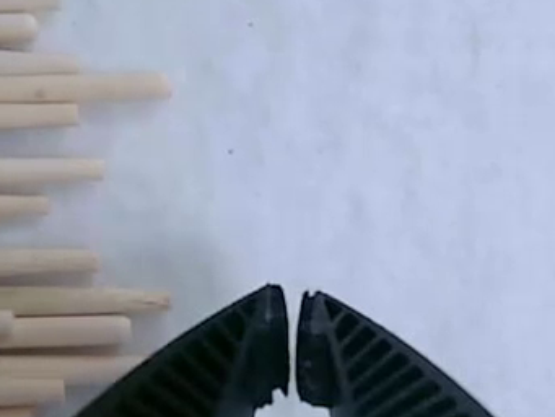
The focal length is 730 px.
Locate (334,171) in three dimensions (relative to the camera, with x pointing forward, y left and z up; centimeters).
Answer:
(16.0, -1.2, 0.8)

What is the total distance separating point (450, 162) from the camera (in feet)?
0.539

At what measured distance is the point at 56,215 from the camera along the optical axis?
0.492 ft

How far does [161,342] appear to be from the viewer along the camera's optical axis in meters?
0.149

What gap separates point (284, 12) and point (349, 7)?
0.59 inches

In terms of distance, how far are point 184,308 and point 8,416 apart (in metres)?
0.037

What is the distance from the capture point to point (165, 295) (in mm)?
150

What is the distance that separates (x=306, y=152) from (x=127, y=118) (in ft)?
0.125

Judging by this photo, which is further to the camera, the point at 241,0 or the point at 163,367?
the point at 241,0

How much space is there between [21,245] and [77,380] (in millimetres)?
29

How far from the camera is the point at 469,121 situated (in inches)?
6.56

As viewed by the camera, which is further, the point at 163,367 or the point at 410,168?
the point at 410,168

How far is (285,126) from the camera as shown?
0.162m

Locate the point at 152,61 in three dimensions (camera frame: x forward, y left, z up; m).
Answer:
(0.159, 0.026, 0.031)

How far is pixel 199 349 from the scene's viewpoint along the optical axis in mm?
117

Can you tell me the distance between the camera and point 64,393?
0.144 metres

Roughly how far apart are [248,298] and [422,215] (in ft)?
0.161

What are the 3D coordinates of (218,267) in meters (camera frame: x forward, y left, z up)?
(0.152, 0.012, -0.012)

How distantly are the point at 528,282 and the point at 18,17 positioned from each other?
4.80 inches

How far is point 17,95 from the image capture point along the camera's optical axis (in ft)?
0.501
